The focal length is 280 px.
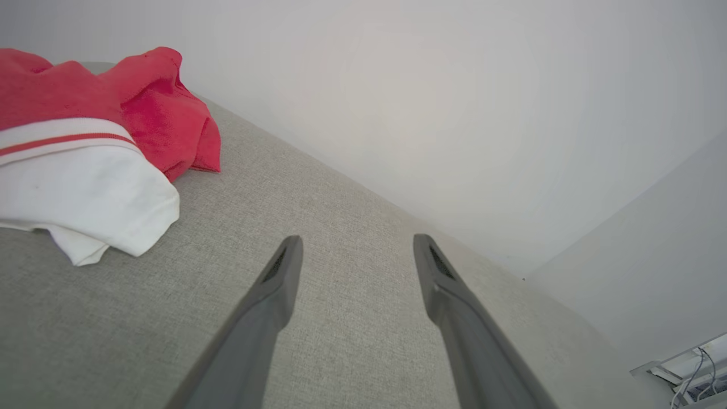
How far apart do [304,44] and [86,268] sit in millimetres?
412

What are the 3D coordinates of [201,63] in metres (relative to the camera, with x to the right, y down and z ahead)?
(-0.274, -0.228, 0.469)

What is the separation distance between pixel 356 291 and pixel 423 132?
1.156ft

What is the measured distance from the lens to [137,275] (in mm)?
183

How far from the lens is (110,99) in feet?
0.609

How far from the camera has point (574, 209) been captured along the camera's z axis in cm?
61.7

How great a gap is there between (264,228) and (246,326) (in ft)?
0.685

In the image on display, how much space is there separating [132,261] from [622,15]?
68.7 centimetres

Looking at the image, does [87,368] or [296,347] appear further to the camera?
[296,347]

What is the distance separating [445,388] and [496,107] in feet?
1.460

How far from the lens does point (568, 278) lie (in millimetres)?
801

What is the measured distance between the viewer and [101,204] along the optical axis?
0.167 metres

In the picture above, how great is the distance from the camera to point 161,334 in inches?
6.59

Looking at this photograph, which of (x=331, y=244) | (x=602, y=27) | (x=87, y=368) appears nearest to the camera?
(x=87, y=368)

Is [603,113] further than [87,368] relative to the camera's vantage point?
Yes

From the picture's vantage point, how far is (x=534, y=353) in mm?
342

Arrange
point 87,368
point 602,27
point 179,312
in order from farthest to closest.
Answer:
1. point 602,27
2. point 179,312
3. point 87,368

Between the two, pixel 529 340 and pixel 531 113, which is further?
pixel 531 113

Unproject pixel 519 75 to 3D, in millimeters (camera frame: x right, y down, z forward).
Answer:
(264, -204, 460)

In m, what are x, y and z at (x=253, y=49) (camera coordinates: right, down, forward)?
(-0.177, -0.243, 0.454)

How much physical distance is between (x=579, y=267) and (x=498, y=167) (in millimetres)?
482

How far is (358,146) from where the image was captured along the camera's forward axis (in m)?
0.540

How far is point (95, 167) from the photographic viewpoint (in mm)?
164
